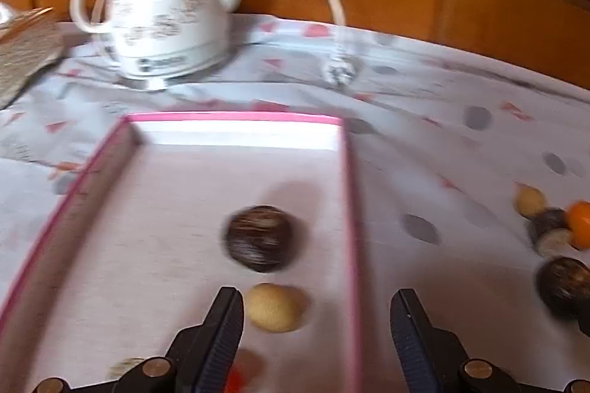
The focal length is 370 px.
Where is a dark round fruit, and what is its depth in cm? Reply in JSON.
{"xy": [259, 233], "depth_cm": 20.4}
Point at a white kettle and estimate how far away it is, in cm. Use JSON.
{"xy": [172, 1], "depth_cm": 32.8}
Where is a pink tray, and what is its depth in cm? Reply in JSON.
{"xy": [128, 266], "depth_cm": 20.6}
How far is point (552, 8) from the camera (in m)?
0.387
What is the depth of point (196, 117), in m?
0.288
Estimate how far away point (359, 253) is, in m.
0.226
